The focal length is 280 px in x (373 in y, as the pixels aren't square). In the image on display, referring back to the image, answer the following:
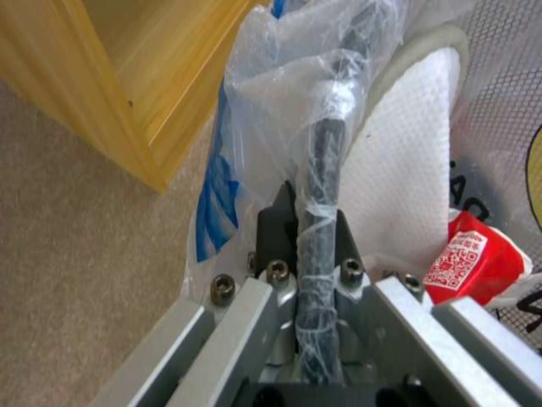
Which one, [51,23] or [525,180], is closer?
[525,180]

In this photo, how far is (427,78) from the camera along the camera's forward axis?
13.7cm

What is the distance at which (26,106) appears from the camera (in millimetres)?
517

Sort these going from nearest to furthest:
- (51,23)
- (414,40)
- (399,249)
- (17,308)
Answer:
(414,40), (399,249), (51,23), (17,308)

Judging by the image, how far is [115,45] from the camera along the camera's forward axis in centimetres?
44.9

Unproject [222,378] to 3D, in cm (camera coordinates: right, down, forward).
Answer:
(-1.1, 3.0, 6.4)

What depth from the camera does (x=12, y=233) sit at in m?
0.43

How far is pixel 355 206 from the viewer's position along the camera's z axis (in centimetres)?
16.9

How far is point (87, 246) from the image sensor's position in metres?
0.43

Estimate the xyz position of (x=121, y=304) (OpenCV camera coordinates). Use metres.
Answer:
(-0.217, 0.111, 0.400)

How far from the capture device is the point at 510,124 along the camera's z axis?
0.601 ft

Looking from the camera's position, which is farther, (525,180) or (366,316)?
(525,180)

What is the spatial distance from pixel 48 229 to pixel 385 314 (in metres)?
0.53

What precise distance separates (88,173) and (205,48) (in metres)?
0.26

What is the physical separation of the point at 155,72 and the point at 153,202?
6.11 inches

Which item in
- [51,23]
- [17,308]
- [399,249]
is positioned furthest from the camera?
[17,308]

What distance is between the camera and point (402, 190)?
163mm

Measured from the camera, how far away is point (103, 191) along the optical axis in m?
0.46

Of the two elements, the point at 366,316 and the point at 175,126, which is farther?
the point at 175,126

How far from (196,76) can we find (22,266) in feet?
1.12

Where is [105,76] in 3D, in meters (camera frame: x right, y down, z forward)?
(-0.176, -0.101, 0.293)

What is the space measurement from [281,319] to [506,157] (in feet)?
0.64

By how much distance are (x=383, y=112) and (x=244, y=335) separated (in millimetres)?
114
